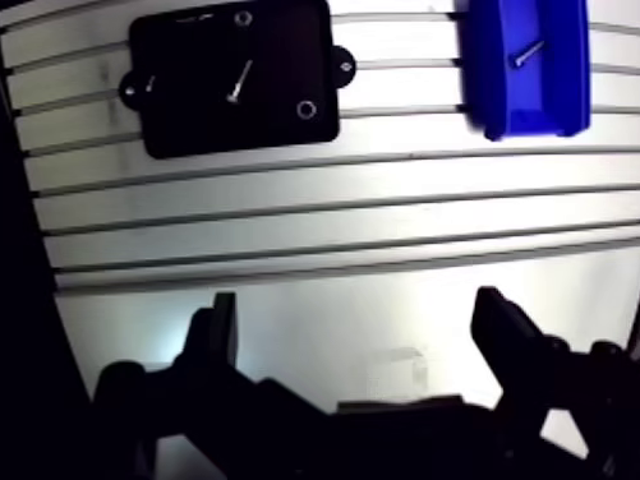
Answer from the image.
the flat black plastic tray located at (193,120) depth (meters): 0.475
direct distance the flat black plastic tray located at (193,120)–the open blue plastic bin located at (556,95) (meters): 0.392
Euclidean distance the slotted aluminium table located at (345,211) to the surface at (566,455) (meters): 0.456
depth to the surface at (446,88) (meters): 0.492
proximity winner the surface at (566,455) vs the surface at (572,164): surface at (566,455)
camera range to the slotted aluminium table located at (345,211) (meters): 0.538
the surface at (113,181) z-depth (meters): 0.510
